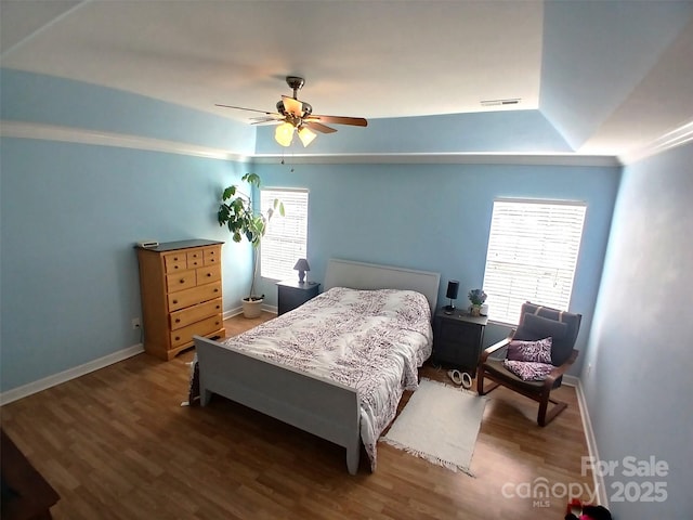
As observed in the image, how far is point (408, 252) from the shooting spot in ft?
13.7

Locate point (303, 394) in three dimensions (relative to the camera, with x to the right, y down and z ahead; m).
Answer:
(-0.31, 0.99, 2.35)

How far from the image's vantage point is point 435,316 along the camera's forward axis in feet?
12.3

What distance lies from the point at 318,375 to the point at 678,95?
247 centimetres

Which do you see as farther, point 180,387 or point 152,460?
point 180,387

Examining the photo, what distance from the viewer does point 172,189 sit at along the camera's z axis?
158 inches

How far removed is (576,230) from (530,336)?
47.5 inches

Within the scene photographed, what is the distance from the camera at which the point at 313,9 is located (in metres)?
1.44

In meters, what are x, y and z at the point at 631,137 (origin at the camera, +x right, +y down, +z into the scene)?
(1.92, -0.83, 2.15)

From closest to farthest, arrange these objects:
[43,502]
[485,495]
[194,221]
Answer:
[43,502], [485,495], [194,221]

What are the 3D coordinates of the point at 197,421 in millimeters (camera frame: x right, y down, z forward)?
(-1275, 1387, 2742)

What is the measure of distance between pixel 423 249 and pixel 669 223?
239 cm

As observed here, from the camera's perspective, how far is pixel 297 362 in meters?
2.64

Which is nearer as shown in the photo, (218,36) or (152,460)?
(218,36)

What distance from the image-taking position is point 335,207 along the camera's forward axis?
459 cm

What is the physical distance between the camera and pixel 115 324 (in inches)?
142

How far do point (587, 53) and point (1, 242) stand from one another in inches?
164

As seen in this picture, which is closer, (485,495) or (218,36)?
(218,36)

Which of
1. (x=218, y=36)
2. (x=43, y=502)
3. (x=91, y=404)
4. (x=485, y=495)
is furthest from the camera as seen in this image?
(x=91, y=404)

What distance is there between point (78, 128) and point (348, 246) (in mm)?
3138

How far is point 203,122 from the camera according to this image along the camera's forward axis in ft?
11.9

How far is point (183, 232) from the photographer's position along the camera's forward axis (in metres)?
4.21

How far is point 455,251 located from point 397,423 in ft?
6.77
